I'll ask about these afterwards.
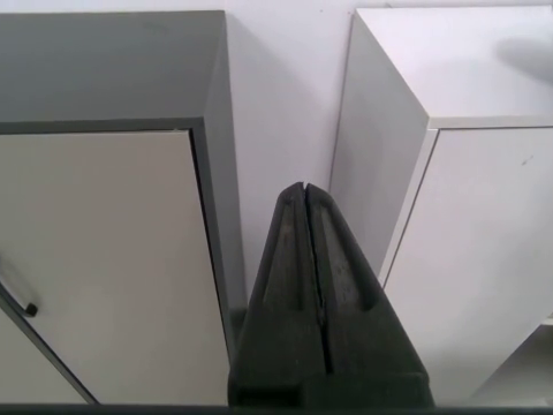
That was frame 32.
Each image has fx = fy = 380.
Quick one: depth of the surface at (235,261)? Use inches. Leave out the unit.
26.2
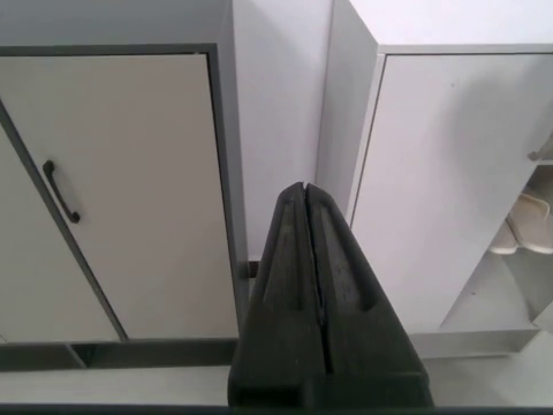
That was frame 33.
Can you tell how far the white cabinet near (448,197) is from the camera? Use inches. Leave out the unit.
24.7
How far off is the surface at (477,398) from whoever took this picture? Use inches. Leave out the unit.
37.8
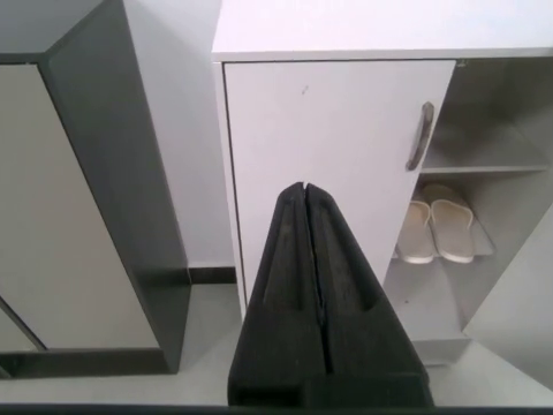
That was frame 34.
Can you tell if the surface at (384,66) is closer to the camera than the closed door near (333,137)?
Yep
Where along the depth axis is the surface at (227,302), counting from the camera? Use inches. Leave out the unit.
44.6
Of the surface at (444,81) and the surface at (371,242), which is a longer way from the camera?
surface at (371,242)
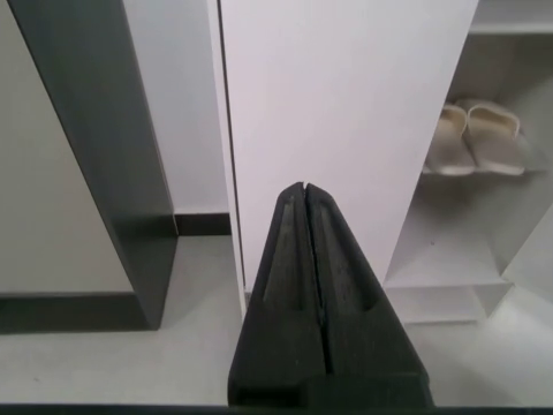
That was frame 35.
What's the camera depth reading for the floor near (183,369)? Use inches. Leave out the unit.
30.4
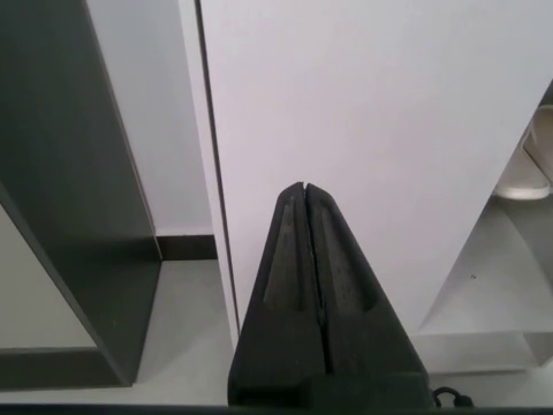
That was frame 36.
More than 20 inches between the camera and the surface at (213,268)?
Yep
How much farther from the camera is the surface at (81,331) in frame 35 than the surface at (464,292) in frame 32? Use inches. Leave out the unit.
10.2
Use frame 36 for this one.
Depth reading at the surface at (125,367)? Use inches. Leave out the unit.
24.9
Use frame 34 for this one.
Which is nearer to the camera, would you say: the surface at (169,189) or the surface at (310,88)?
surface at (310,88)
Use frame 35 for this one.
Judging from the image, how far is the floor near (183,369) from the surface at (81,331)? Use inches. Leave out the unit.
9.8
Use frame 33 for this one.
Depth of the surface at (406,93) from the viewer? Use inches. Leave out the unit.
19.2
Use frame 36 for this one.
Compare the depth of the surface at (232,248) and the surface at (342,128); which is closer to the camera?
surface at (342,128)
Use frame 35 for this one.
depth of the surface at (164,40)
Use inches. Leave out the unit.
27.6
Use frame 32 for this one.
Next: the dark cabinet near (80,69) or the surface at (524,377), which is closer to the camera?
dark cabinet near (80,69)
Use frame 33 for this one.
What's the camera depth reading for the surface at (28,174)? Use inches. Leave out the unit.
21.4
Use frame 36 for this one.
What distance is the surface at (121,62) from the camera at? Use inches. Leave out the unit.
22.7
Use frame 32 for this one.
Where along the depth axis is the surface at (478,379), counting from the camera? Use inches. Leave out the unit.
31.3
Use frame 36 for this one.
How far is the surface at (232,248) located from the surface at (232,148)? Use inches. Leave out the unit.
6.0
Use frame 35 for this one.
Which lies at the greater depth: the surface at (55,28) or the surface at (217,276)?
surface at (217,276)
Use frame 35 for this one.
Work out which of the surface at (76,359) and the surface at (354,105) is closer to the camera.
surface at (354,105)
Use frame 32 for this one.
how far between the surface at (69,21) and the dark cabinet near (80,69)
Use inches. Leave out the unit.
6.0
